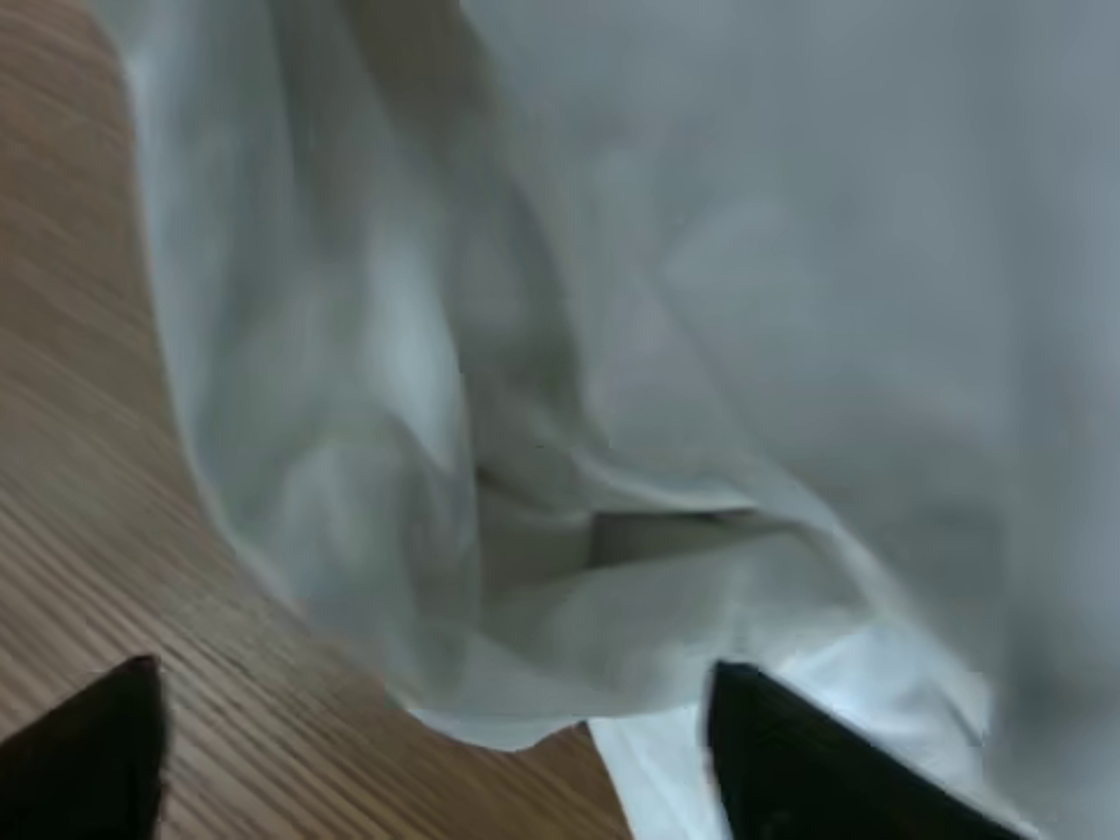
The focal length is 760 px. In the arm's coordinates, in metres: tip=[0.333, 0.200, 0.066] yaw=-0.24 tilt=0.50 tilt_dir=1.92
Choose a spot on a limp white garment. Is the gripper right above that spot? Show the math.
Limp white garment: at (680, 295)
Going straight down, the gripper lands at: (551, 573)
Gap right in the image ≈ 0.026 m
Gap up in the image ≈ 0.060 m
Image right, in the arm's axes = (cos(yaw), sin(yaw)) = (cos(-0.24), sin(-0.24)) = (0.971, -0.238)
Image up, in the arm's axes = (-sin(yaw), cos(yaw)) = (0.238, 0.971)
Move = gap right × image right + gap up × image up = 0.026 × (0.971, -0.238) + 0.060 × (0.238, 0.971) = (0.040, 0.052) m
New position = tip + move = (0.333, 0.200) + (0.040, 0.052) = (0.373, 0.252) m
Distance to move = √(0.040² + 0.052²) = 0.066 m
Lined up (within 0.02 m)? 0.066 ≥ 0.02, so no
